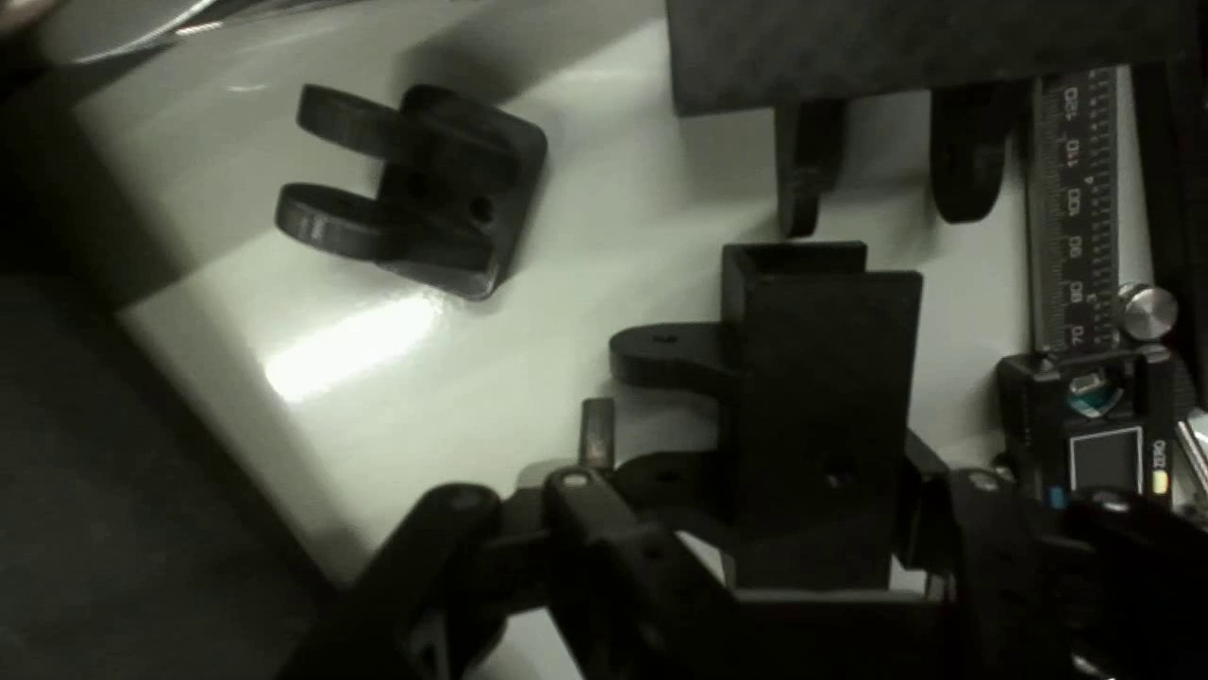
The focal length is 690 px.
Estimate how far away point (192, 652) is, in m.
0.170
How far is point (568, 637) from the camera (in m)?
0.116
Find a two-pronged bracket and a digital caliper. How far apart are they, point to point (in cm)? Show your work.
Two-pronged bracket: pixel (453, 184), depth ≈ 14.3 cm
Digital caliper: pixel (1075, 293), depth ≈ 15.0 cm
Offset in the image plane ≈ 13.5 cm
Depth offset = 15.0 - 14.3 = 0.7 cm
Total distance = √(offset in the image plane² + depth offset²) = √(13.5² + 0.7²) = 13.5 cm
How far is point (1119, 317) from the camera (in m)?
0.151
